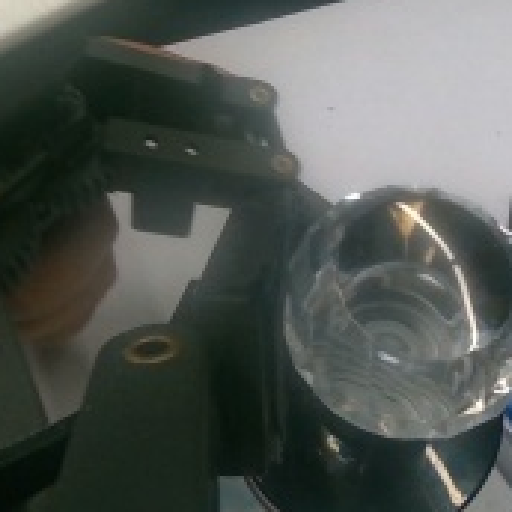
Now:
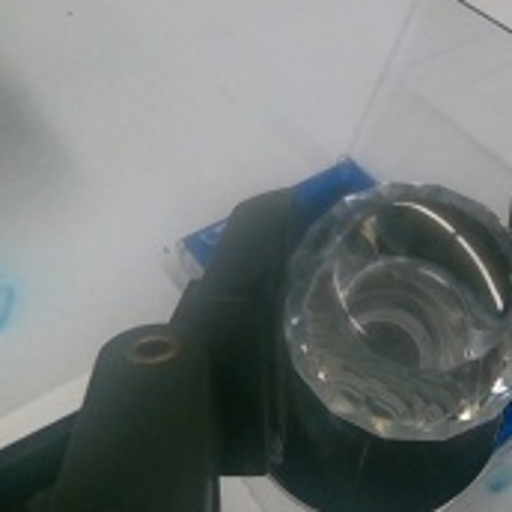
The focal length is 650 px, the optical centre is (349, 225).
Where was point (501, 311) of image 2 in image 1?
moved
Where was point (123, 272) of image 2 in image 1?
hidden
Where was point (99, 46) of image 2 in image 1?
[363, 145]
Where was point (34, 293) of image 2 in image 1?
hidden
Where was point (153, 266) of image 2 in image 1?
hidden
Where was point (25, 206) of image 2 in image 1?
hidden
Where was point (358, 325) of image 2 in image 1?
moved
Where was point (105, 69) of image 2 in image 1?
[372, 173]
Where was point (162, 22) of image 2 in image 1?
[424, 119]
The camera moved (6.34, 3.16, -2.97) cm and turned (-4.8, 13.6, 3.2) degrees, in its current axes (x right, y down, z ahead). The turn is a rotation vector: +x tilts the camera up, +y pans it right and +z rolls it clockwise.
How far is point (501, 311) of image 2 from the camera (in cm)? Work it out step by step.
Match in image 1: it moved, so can't triangulate
Depth by eye ~ 8.8 cm
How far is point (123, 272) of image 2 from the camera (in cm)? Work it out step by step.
Match in image 1: hidden, so can't triangulate
Depth by eye ~ 25.7 cm
